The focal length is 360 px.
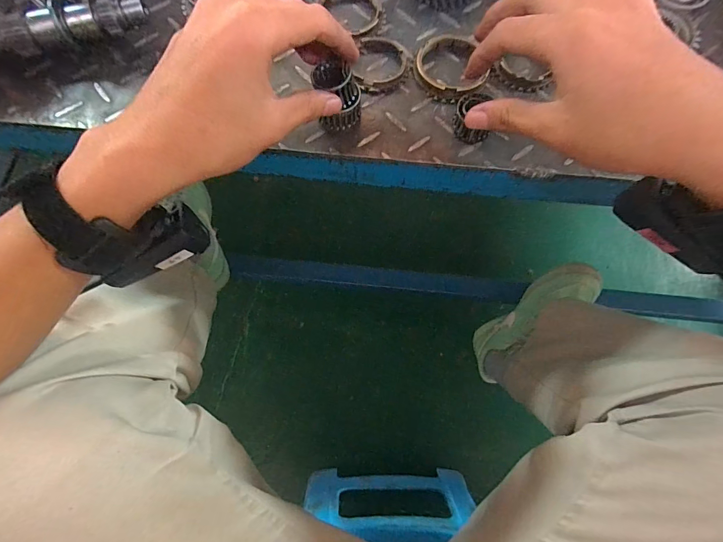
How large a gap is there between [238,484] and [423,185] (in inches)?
11.70

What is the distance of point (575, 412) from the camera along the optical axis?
1.157 ft

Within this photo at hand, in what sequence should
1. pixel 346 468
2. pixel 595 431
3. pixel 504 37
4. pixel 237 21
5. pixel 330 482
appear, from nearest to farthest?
1. pixel 237 21
2. pixel 504 37
3. pixel 595 431
4. pixel 330 482
5. pixel 346 468

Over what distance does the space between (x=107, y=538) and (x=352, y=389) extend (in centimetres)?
72.9

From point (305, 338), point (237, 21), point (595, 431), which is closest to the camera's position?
point (237, 21)

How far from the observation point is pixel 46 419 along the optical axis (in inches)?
8.00

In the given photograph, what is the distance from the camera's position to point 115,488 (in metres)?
0.22

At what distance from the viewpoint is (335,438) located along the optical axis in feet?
2.84

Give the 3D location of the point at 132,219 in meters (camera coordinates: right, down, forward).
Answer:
(-0.130, -0.029, 0.206)

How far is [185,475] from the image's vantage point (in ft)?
0.85

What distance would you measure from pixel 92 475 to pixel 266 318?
2.374 feet

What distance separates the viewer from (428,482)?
764mm

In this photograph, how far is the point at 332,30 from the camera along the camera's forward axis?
220 millimetres

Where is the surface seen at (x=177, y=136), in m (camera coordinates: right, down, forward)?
(-0.094, -0.069, 0.186)

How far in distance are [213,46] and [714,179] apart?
0.25 m

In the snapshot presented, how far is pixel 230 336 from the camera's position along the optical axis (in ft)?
2.93

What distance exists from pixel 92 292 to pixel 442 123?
1.126 ft

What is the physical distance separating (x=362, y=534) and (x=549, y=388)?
390mm

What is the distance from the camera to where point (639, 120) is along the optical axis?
0.18 metres

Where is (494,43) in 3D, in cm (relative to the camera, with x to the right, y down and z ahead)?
(8.3, -14.2, 22.7)

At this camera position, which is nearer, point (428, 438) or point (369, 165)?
point (369, 165)

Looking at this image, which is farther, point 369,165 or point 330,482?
point 330,482

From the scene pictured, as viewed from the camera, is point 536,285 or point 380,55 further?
point 536,285
